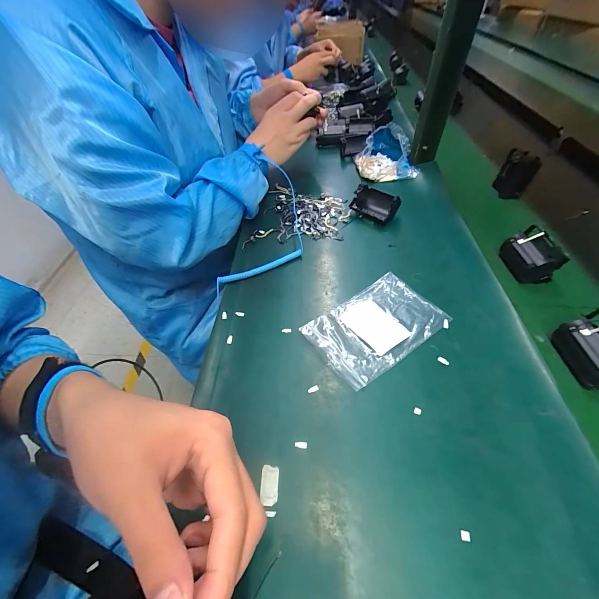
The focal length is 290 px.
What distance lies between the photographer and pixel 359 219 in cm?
49.8

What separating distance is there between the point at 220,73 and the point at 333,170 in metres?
0.29

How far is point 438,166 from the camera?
0.57m

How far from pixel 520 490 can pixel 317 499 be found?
0.17 m

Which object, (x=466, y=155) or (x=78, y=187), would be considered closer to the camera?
(x=78, y=187)

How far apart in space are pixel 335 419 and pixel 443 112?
545 millimetres

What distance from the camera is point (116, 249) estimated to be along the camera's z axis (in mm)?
406

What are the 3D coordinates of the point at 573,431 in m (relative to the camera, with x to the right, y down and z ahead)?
(0.239, 0.116, 0.258)

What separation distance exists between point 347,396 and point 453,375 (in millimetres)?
115

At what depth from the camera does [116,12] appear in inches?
13.11

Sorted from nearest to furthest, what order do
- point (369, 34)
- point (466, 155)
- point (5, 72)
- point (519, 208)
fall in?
point (5, 72) < point (519, 208) < point (466, 155) < point (369, 34)

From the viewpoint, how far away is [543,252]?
0.37 meters

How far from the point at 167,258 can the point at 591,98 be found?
177.8cm

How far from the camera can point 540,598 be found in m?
0.20

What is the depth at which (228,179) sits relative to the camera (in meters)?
0.44

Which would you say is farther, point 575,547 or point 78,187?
point 78,187

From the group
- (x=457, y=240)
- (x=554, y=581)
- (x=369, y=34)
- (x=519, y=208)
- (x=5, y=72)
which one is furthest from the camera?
(x=369, y=34)

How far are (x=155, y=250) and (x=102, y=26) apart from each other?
0.796 ft

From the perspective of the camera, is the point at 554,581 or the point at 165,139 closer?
the point at 554,581

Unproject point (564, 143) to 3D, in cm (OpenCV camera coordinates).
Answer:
(58.5, -34.4, 64.8)

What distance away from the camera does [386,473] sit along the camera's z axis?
0.26 m

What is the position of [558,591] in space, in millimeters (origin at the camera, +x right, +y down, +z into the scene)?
(177, 199, 202)

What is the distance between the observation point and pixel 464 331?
1.115ft
